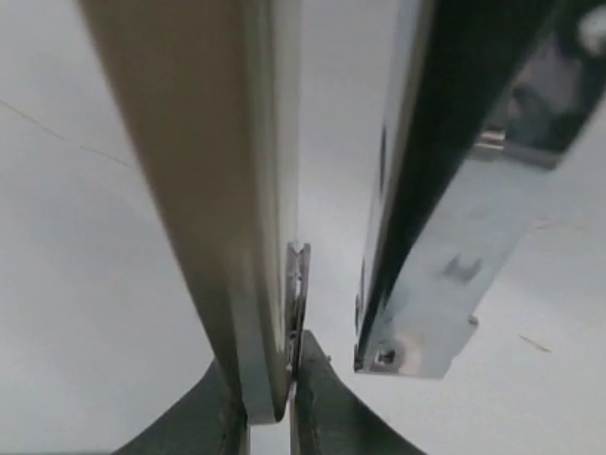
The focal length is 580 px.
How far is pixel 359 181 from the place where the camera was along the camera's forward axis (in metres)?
0.199

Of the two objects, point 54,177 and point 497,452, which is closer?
point 497,452

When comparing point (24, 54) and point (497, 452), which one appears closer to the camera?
point (497, 452)

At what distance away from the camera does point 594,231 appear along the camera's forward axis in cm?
18.7

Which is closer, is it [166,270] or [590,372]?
[590,372]

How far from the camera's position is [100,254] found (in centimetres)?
22.5

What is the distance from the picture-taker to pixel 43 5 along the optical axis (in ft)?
0.698

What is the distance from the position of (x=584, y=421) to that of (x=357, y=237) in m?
0.097

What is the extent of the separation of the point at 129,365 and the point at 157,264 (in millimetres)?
44

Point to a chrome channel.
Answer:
(467, 188)

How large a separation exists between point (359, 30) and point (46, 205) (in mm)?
138

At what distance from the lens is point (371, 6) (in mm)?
190

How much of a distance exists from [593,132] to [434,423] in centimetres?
17.5

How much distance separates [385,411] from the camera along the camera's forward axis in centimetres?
21.0

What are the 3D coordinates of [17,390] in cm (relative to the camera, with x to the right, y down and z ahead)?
(-12.3, 7.0, 24.3)

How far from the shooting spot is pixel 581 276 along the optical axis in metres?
0.190

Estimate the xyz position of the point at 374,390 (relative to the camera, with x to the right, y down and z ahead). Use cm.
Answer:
(2.5, 5.9, 21.0)

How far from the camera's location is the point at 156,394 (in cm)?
22.9
